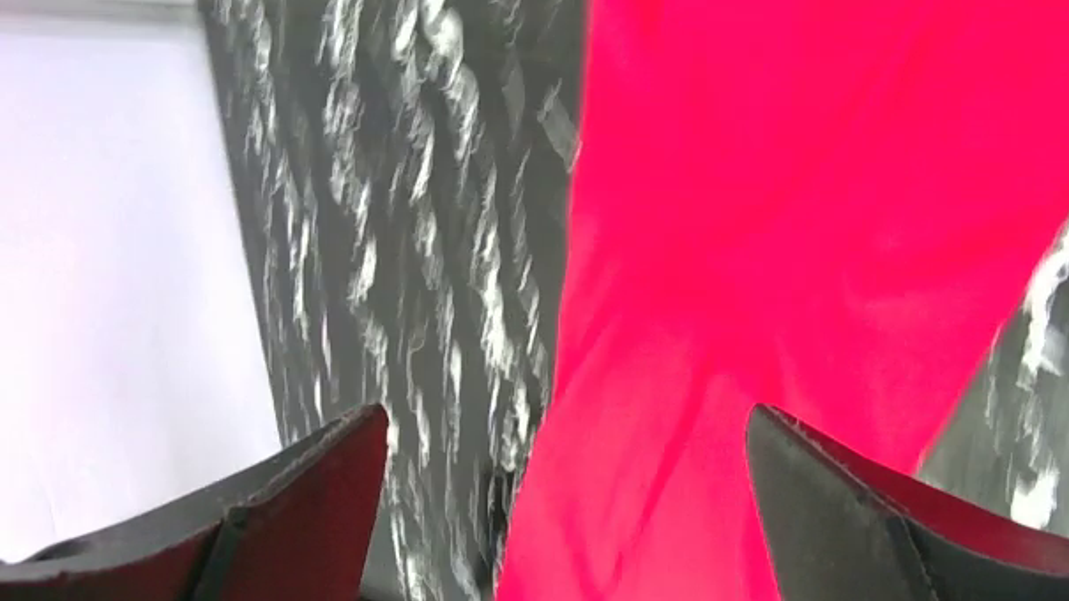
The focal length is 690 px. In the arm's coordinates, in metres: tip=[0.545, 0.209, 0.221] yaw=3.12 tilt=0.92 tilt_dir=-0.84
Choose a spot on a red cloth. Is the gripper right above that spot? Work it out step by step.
Red cloth: at (857, 98)
Going straight down, the gripper lands at: (883, 283)
Error right in the picture ~ -0.018 m
Error up in the picture ~ 0.076 m
Picture right, in the arm's axes = (cos(yaw), sin(yaw)) = (cos(3.12), sin(3.12)) = (-1.000, 0.022)
Picture up, in the arm's axes = (-sin(yaw), cos(yaw)) = (-0.022, -1.000)
Move = error right * picture right + error up * picture up = -0.018 * (-1.000, 0.022) + 0.076 * (-0.022, -1.000) = (0.016, -0.076) m
Goal = tip + move = (0.545, 0.209) + (0.016, -0.076) = (0.561, 0.133) m
Length of the move = sqrt(0.016**2 + (-0.076)**2) = 0.078 m
Lined up (within 0.02 m)? 0.078 >= 0.02, so no
